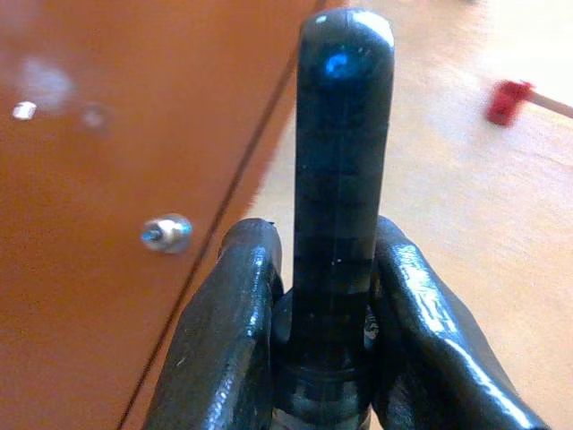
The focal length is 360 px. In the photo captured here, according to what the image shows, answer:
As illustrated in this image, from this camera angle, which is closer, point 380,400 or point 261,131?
point 380,400

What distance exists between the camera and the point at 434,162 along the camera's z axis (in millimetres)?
534

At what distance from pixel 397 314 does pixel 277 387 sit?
0.028 meters

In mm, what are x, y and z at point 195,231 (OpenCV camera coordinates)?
(-132, 33, 528)

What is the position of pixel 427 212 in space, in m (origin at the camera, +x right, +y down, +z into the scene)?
(0.203, 0.005, 0.521)

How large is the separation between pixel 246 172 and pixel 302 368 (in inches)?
19.01

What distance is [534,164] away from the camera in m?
0.518

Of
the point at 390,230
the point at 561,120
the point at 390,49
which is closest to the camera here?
the point at 390,49

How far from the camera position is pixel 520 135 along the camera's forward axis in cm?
52.7

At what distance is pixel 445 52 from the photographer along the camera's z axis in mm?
564

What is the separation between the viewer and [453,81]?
554mm

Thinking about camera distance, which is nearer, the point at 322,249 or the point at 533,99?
the point at 322,249

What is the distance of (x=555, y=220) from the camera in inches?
19.71

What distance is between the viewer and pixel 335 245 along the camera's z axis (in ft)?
0.200

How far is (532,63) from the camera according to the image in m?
0.546

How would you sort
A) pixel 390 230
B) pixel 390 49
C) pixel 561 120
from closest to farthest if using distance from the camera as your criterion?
pixel 390 49
pixel 390 230
pixel 561 120

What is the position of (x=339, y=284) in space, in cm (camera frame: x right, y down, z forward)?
(0.9, 1.3, 6.2)

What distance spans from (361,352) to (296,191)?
32 mm

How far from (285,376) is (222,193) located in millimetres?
475

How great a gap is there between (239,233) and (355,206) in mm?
32

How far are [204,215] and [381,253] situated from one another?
1.553ft

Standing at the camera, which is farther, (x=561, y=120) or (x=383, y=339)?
(x=561, y=120)

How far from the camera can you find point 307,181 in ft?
0.200
